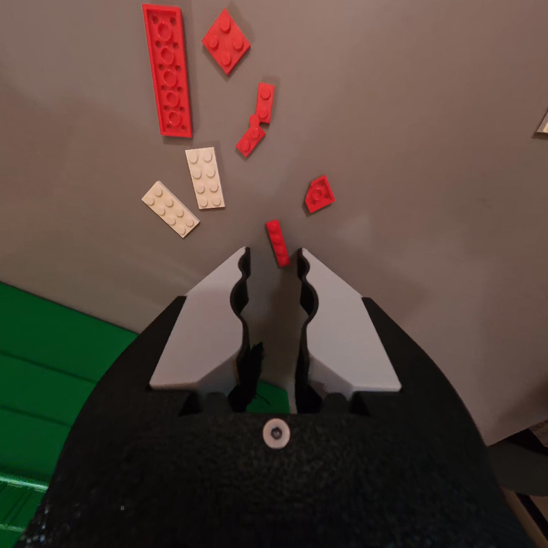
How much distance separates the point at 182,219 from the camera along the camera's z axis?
14.4cm

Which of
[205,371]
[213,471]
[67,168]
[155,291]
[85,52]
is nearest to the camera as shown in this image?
[213,471]

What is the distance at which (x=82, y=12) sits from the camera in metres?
0.103

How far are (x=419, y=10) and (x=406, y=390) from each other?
15.5 cm

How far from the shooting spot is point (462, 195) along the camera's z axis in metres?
0.138

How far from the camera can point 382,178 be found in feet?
0.441

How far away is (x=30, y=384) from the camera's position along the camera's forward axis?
0.132 meters

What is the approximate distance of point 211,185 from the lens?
0.438 ft

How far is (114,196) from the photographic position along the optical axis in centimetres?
14.1

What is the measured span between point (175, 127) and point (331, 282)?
0.373 ft

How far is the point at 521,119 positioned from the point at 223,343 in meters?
0.183

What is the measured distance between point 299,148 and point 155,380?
0.417 feet

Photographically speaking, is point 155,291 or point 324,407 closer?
point 324,407

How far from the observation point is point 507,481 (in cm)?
34.2

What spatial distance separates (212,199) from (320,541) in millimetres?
141

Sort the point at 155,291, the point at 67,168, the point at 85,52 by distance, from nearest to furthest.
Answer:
the point at 85,52
the point at 67,168
the point at 155,291

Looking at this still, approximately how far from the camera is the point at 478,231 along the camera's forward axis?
14.8cm

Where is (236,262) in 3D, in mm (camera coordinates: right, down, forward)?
(-19, -6, 117)

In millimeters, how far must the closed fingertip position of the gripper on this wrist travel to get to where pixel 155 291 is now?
97

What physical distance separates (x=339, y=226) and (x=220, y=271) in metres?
0.083

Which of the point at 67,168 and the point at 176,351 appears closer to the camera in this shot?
the point at 176,351

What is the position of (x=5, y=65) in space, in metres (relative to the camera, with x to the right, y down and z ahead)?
(-0.131, -0.102, 0.112)

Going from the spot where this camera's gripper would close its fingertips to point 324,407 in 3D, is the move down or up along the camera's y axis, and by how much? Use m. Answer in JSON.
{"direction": "down", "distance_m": 0.049}

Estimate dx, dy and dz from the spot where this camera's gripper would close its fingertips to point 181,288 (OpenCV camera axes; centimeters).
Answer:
(-7.0, 2.6, 2.1)

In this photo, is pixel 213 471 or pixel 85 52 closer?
pixel 213 471

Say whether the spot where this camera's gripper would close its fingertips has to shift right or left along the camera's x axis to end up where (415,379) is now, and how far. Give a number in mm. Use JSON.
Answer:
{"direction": "right", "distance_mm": 40}

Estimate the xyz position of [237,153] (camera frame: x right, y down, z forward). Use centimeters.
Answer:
(-2.0, -6.8, 12.9)
